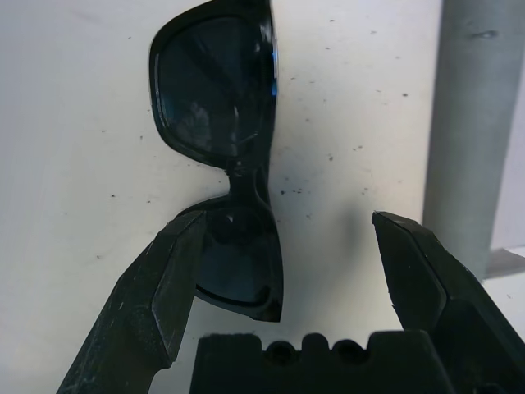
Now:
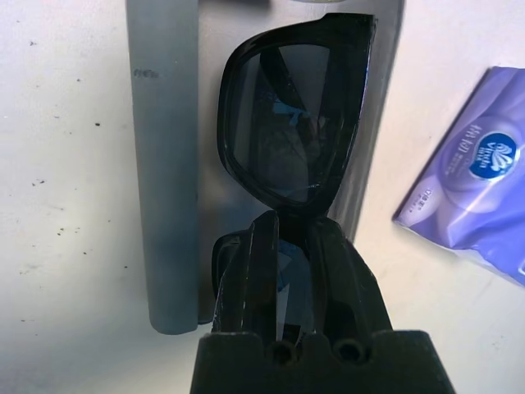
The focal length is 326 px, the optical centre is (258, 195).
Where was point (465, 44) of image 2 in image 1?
out of view
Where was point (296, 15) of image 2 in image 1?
out of view
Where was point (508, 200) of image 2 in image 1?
out of view
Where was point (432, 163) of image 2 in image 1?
out of view
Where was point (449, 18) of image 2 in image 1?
out of view
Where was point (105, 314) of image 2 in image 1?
hidden
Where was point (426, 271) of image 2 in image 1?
out of view
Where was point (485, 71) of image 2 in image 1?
out of view
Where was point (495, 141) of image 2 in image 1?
out of view
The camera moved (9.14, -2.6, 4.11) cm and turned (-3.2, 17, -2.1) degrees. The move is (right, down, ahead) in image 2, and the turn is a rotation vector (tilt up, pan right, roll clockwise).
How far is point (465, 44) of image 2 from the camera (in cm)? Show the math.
Match in image 1: out of view, so can't triangulate
Depth by eye ≈ 19.1 cm
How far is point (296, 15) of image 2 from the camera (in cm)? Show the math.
Match in image 1: out of view, so can't triangulate
Depth by eye ≈ 13.9 cm
